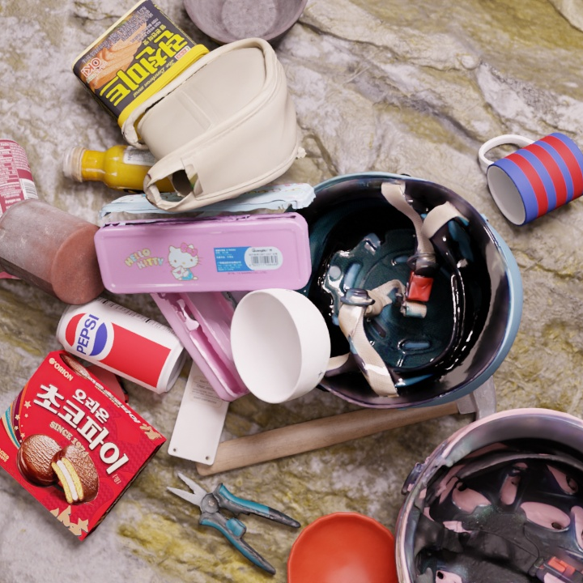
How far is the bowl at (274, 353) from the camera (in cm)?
69.2
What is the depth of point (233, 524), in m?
0.79
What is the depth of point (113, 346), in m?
0.78
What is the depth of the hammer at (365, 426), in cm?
79.8
